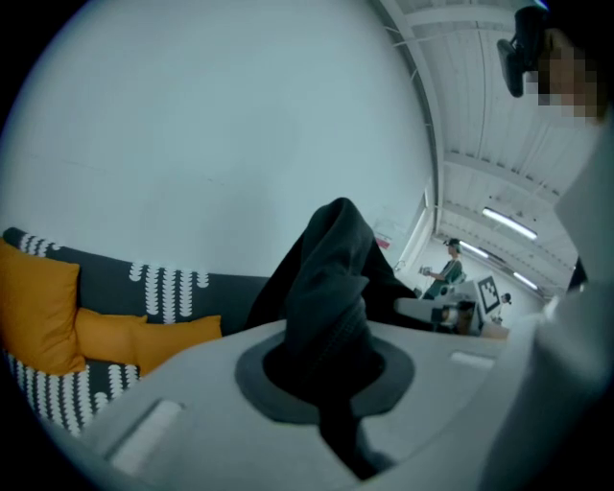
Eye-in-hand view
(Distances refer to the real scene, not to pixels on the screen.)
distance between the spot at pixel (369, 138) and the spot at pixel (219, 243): 121.5 cm
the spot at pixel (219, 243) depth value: 60.0 cm
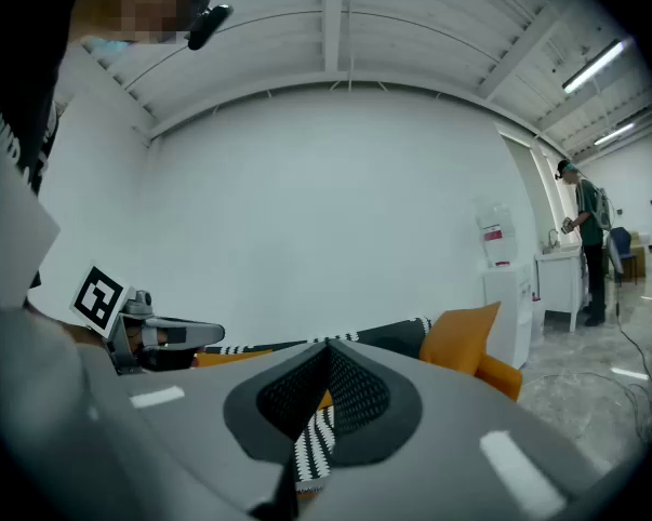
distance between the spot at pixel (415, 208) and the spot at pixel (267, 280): 122.8 cm
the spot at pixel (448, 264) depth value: 109.5 cm
